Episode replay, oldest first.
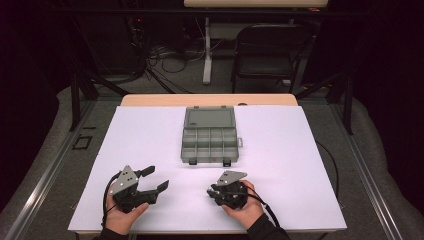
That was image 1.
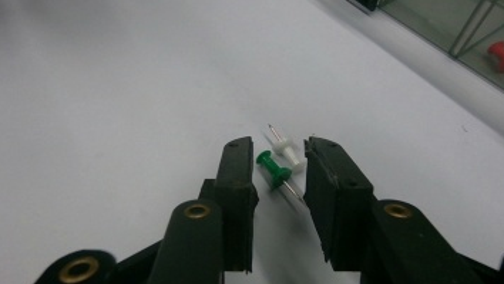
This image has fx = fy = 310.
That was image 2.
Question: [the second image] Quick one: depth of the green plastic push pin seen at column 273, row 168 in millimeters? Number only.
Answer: 116

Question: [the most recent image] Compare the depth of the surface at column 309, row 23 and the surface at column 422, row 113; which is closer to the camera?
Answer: surface at column 422, row 113

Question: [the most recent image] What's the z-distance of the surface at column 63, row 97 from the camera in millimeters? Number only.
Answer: 147

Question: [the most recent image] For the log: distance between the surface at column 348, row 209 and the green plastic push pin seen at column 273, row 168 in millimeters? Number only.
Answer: 51

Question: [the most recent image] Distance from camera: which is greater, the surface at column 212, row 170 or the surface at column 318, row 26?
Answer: surface at column 318, row 26

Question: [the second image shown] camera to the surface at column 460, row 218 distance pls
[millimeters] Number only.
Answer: 108

